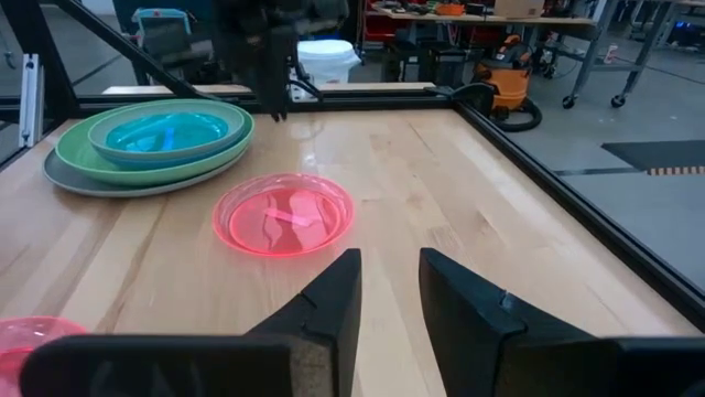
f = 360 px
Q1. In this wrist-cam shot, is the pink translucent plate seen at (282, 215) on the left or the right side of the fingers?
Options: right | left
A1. left

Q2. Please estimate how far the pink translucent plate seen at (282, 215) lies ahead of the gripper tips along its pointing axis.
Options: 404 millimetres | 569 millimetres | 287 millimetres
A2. 287 millimetres

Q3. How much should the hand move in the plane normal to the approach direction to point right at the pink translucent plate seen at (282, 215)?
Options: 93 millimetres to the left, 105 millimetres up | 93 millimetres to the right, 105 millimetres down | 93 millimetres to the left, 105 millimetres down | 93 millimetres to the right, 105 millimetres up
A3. 93 millimetres to the left, 105 millimetres down

